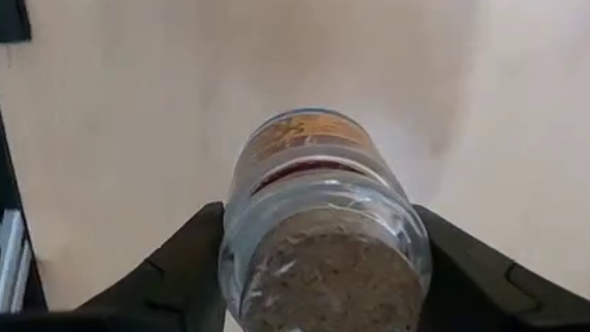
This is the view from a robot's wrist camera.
I'd like the distance from the camera to the surface at column 316, row 58.
A) 150.3 centimetres
B) 35.0 centimetres
C) 16.9 centimetres
D) 72.5 centimetres
C)
Is the surface at column 134, row 114 in excess of 10 centimetres from the lens?
A) Yes
B) No
A)
Please report the distance between the lens and the surface at column 52, row 62.
A) 8.7 centimetres
B) 16.7 centimetres
B)
whether the surface at column 273, row 230 is farther from the viewer than the surface at column 48, row 163
A) No
B) Yes
A)
Estimate the real-world distance between the surface at column 259, row 108 and the surface at column 316, row 58.
A) 4.2 centimetres
B) 3.0 centimetres
B)
